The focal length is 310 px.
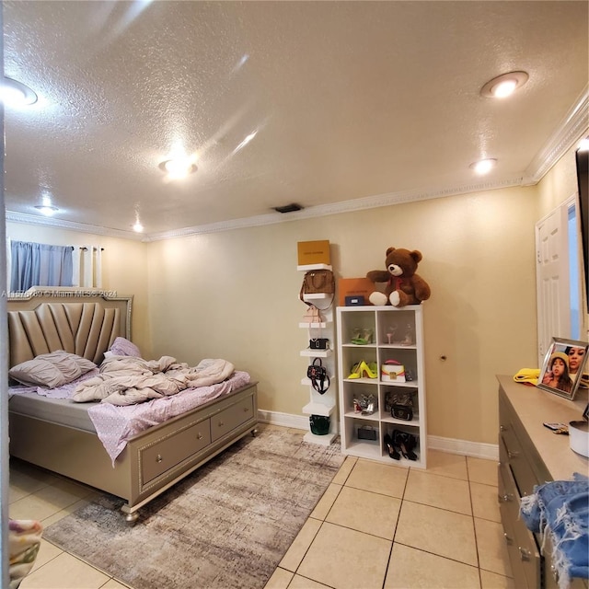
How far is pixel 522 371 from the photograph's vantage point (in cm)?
186

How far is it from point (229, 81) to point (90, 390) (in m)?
2.33

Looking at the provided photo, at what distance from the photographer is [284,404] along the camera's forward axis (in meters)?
3.54

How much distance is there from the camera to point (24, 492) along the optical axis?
240 centimetres

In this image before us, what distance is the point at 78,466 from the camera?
2.25 meters

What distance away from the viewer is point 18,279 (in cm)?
312

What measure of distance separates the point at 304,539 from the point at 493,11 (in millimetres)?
2622

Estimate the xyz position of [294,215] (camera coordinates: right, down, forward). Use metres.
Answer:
(0.01, -0.86, 3.40)

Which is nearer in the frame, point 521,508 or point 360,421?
point 521,508

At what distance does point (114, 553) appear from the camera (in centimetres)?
178

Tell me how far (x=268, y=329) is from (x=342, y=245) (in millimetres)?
1269

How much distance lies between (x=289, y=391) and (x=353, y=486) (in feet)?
4.29

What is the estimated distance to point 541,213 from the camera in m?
2.40

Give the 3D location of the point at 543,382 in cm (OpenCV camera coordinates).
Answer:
(131, 46, 165)

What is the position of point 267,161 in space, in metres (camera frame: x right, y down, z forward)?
(-0.19, -0.92, 2.17)

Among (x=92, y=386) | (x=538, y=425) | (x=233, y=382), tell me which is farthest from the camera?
(x=233, y=382)

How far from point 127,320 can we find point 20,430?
1.63m

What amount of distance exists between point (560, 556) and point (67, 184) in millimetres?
3327

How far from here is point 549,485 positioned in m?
0.82

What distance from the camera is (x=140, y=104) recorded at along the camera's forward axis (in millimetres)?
1515

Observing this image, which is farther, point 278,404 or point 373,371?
point 278,404

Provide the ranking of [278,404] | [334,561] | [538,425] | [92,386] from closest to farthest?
1. [538,425]
2. [334,561]
3. [92,386]
4. [278,404]

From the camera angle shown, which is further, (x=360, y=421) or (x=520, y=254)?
(x=360, y=421)
